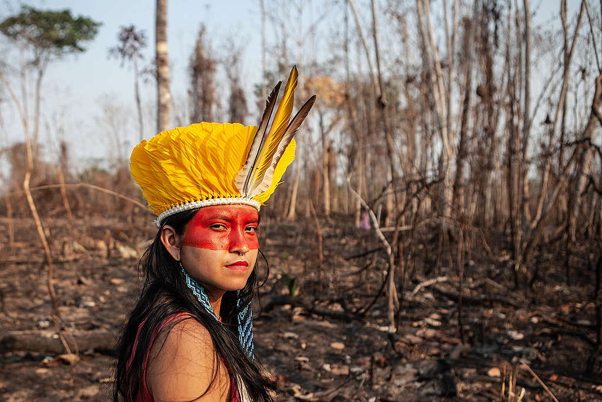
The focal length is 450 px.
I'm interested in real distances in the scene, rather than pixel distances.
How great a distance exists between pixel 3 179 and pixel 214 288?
5895mm

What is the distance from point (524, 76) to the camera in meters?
5.80

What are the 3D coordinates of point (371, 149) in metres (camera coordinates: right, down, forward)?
(1.74, -1.28, 11.16)

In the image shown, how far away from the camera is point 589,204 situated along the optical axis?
559 cm

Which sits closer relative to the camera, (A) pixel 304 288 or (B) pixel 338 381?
(B) pixel 338 381

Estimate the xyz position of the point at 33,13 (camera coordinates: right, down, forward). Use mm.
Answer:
(-10815, -7590, 18234)

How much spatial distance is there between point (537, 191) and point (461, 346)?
46.5 feet

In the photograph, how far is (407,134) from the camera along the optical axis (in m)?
9.09

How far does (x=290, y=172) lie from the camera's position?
13141mm

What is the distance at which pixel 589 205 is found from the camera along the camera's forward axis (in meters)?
5.50

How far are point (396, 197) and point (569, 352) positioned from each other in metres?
1.95

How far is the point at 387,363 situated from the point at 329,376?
460 mm

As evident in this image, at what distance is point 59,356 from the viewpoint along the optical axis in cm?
344

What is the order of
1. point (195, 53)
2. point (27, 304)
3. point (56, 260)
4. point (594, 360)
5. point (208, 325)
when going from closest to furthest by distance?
1. point (208, 325)
2. point (594, 360)
3. point (27, 304)
4. point (56, 260)
5. point (195, 53)

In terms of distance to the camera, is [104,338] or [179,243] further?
[104,338]

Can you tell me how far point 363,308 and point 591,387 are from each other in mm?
1953

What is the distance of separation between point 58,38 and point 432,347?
21.1 meters

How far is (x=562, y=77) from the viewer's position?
15.6 feet

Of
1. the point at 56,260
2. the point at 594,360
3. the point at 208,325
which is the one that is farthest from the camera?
the point at 56,260

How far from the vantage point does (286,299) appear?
4.48 meters

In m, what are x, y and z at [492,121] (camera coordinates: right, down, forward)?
(3.44, -1.43, 8.09)

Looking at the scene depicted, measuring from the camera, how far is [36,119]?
18.6 meters

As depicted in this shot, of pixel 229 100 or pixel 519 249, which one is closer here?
pixel 519 249
